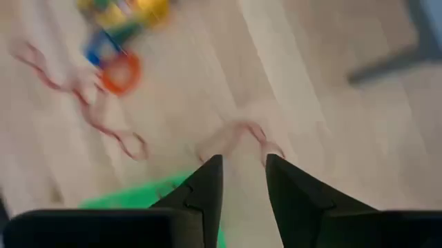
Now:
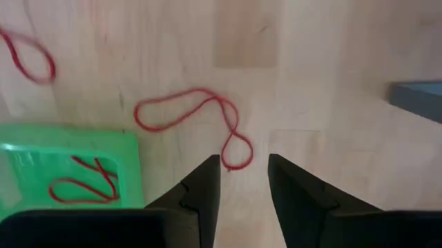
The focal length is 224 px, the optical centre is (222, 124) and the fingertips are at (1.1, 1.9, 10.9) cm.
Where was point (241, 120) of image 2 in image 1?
[266, 134]
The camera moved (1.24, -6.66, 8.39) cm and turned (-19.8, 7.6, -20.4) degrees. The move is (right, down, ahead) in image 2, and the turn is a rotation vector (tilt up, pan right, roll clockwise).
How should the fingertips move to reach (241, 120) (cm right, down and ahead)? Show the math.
In image 1: (266, 134)
Lens distortion: small
Without the rotation = (266, 134) rotated by (19.8, -7.6, 20.4) degrees = (245, 67)
Parallax in y = 67 - 120 = -53 px
Pixels from centre = 67 - 124 = -57 px
Depth = (focal length * move down - pixels from centre * move ahead) / parallax = (224 * (-6.66) - (-57) * 8.39) / (-53) = (-1491.84 - (-478.23)) / (-53) = -1013.61 / (-53) = 19.1 cm
Right of the camera = (x - centre x) * depth / focal length = (241 - 222) * 19.1 / 224 = 1.6 cm
Down from the camera = (y - centre y) * depth / focal length = (120 - 124) * 19.1 / 224 = -0.3 cm
Offset = (right, down, depth) - fingertips = (1.6, -0.3, 19.1) - (1.1, 1.9, 10.9) = (0.5, -2.2, 8.2) cm
Between the fingers? no
